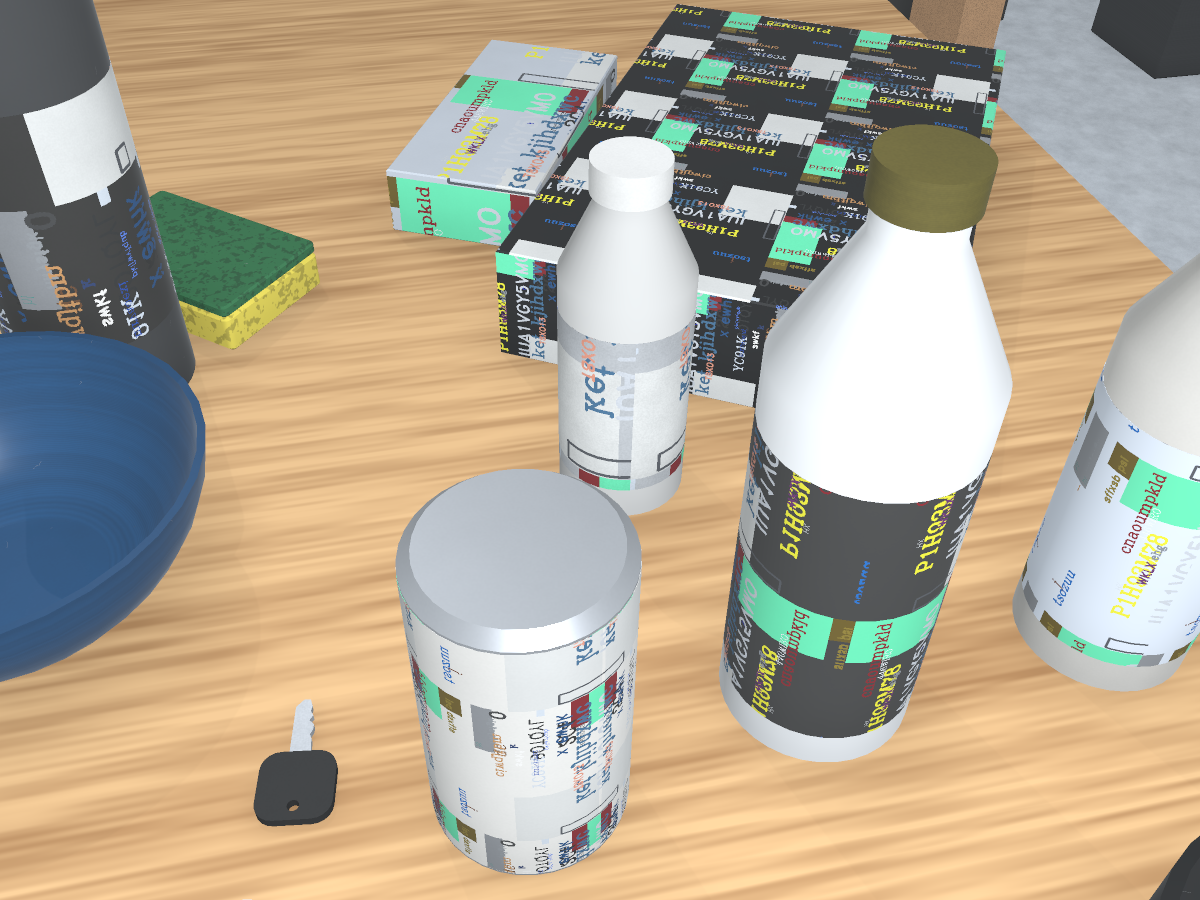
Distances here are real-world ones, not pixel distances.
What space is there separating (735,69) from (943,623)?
37.0 cm

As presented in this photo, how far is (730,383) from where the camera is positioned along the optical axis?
0.53 metres

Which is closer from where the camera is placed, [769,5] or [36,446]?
[36,446]

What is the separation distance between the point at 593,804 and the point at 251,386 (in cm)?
28.9

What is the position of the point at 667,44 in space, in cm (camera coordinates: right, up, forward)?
(4.1, 24.5, 69.3)

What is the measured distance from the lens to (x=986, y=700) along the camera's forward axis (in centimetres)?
41.7

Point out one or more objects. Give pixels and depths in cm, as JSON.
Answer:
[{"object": "box", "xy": [497, 140], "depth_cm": 64.5}, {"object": "bottle", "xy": [626, 329], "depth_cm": 41.8}]

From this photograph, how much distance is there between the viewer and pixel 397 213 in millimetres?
637

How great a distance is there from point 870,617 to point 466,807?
0.13m

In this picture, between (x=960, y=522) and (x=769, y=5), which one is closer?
(x=960, y=522)

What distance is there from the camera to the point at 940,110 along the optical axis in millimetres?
633

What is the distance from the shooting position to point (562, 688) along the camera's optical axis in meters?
0.30

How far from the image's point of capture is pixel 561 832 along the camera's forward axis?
13.68 inches

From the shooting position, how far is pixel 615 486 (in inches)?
18.58

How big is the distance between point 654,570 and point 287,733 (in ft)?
0.50

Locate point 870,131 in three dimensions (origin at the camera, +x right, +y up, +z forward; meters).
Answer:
(0.145, 0.170, 0.614)

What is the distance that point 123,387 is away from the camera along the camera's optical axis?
0.47 m

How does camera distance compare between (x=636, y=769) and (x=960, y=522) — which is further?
(x=636, y=769)
